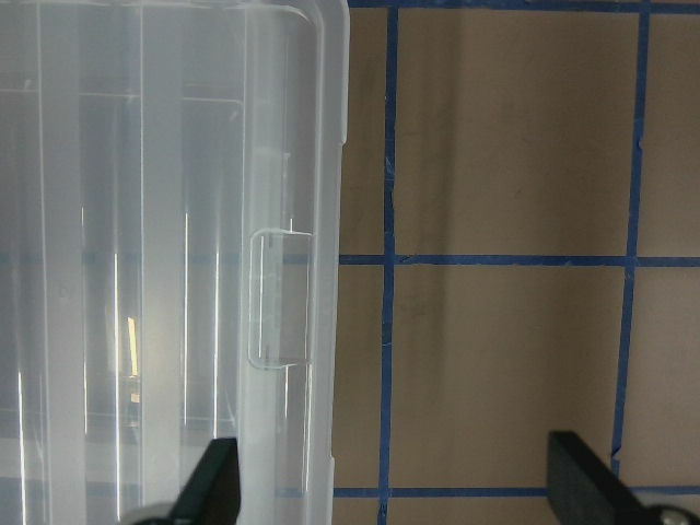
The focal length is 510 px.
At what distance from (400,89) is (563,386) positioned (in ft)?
1.095

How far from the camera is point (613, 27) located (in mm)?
471

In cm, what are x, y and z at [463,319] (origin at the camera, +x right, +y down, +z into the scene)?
(10.9, 5.7, 50.1)

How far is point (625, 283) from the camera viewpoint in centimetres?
50.0

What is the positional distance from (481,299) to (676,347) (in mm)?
205

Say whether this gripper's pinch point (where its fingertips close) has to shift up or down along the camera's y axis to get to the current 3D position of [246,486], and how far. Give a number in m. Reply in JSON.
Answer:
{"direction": "down", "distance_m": 0.120}

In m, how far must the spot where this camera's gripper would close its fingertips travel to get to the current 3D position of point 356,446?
0.377

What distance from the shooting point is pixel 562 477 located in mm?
134

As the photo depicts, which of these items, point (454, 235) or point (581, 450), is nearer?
point (581, 450)

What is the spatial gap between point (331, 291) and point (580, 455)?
0.207 metres

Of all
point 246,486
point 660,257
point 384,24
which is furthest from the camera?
point 660,257

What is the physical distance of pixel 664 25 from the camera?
1.548 ft

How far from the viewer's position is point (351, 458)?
20.30 inches

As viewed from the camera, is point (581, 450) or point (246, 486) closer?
point (581, 450)

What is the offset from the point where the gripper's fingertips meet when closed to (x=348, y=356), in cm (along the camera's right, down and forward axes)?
(-1.6, 3.5, 34.3)

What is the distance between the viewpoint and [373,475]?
20.41 inches

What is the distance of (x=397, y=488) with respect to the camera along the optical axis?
521 millimetres

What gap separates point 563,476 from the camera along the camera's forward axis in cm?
13.4

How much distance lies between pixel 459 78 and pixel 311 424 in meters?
0.337

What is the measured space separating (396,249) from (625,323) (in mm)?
240

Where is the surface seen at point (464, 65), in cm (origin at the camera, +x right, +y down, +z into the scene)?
(10.4, -18.4, 47.3)

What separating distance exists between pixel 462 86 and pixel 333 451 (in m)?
0.377

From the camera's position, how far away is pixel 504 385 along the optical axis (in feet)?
1.673

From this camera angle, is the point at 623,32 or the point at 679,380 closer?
the point at 623,32

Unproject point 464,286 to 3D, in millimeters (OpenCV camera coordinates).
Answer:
(109, 23, 497)

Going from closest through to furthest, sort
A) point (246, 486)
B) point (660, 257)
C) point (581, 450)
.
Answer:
1. point (581, 450)
2. point (246, 486)
3. point (660, 257)

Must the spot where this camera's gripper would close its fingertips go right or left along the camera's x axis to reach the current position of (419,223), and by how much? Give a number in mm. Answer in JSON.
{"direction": "right", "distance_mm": 53}
